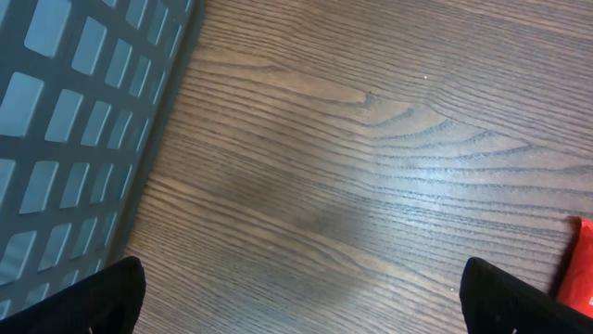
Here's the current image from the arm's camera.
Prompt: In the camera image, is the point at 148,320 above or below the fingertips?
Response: In the camera image, the point at 148,320 is below the fingertips.

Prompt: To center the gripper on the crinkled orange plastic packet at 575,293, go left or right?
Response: Horizontally, the crinkled orange plastic packet at 575,293 is offset from the gripper to the right.

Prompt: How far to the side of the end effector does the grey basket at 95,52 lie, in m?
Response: The lateral shift required before the jaws line up with the grey basket at 95,52 is 0.102 m left.

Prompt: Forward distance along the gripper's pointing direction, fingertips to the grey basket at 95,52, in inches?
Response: The gripper's remaining advance to be level with the grey basket at 95,52 is 3.6 in.

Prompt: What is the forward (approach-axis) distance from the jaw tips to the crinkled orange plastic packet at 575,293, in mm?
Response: The forward distance from the fingertips along the gripper's axis to the crinkled orange plastic packet at 575,293 is 80 mm.

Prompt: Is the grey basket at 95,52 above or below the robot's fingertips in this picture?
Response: In the picture, the grey basket at 95,52 is above the robot's fingertips.

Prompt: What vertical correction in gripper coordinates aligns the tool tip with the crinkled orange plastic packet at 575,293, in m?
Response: The up/down move of the end effector in its own frame that lines it up with the crinkled orange plastic packet at 575,293 is 0.100 m down.

